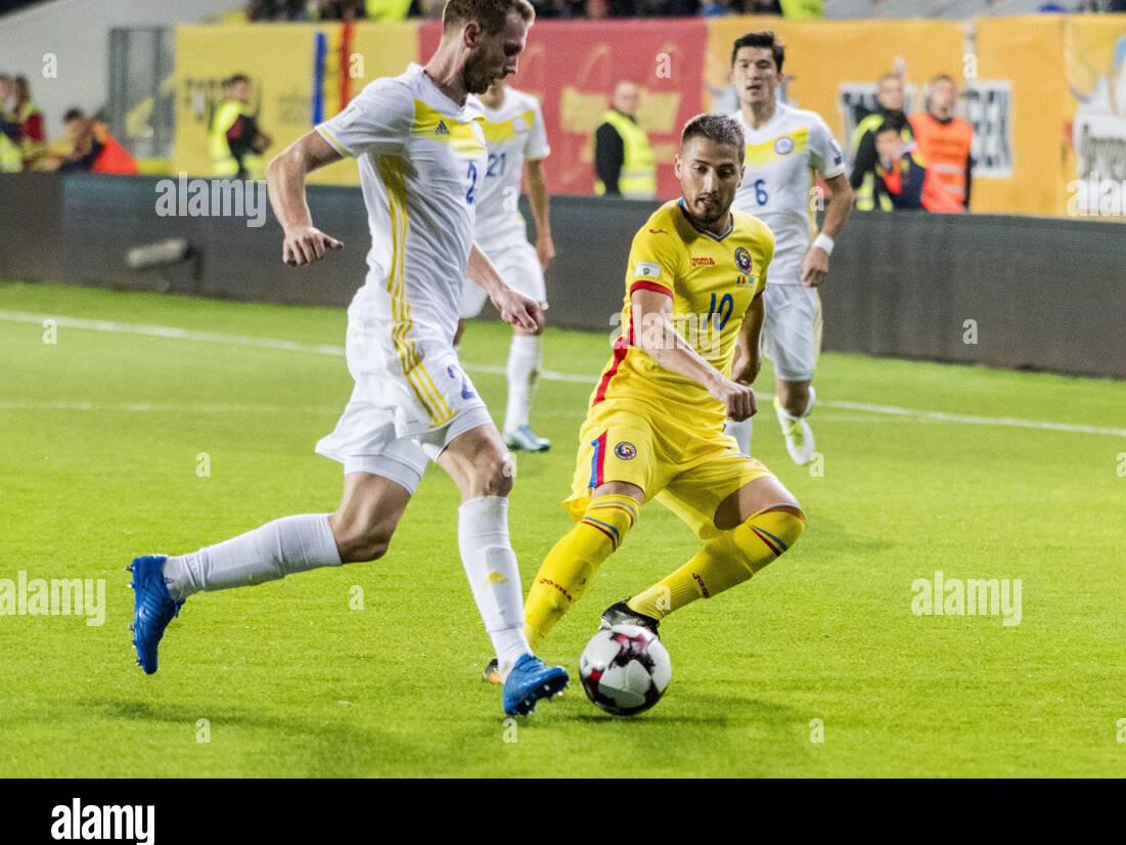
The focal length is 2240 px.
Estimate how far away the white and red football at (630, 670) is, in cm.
632.8
